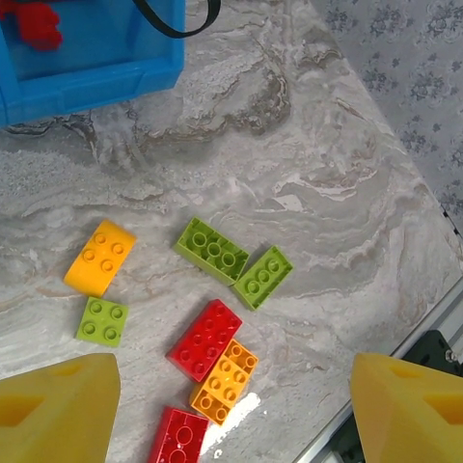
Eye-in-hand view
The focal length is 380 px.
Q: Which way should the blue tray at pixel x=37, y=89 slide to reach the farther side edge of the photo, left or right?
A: right
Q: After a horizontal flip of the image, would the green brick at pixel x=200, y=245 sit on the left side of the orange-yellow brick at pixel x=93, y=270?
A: yes
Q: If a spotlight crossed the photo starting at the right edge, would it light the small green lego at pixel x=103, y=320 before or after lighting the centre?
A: after
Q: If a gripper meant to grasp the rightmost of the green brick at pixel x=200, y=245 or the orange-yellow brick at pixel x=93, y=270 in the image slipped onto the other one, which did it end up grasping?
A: the orange-yellow brick
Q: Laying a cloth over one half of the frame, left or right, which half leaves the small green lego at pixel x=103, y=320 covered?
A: left
